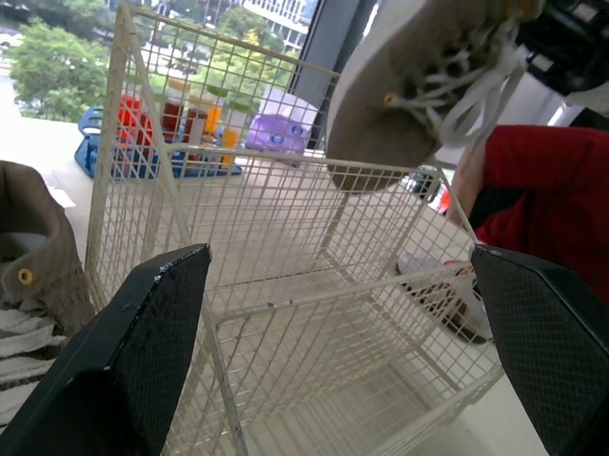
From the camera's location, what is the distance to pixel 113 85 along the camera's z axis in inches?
8.12

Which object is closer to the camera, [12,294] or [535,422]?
[535,422]

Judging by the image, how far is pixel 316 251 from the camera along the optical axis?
1.500 ft

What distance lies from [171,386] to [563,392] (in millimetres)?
71

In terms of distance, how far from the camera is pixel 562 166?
0.826 metres

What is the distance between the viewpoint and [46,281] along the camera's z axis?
0.681 feet

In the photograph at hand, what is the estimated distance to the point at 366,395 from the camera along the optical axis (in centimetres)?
31.9

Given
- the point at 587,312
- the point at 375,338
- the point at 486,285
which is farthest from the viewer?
the point at 375,338

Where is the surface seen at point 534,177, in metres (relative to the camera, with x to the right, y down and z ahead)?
(0.502, -0.116, 0.834)

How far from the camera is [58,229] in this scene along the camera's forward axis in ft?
0.758

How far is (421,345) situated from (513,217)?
68.5cm

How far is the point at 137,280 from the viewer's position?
7.1 centimetres

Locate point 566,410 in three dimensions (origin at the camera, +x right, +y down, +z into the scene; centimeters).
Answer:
(4.4, 3.1, 6.3)

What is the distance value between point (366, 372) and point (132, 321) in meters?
0.315

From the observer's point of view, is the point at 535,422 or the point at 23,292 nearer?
the point at 535,422

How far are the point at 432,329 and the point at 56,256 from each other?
1.034 ft

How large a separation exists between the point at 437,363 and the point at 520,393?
339 millimetres

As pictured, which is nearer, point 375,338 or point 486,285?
point 486,285

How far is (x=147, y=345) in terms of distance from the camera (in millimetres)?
64

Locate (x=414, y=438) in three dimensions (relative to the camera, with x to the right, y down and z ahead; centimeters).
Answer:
(7.2, 14.3, 25.5)

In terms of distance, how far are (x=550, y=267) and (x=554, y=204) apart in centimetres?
94.5

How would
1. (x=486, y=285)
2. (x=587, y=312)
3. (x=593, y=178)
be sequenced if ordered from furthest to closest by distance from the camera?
(x=593, y=178) > (x=486, y=285) > (x=587, y=312)

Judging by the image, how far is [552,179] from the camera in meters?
0.831
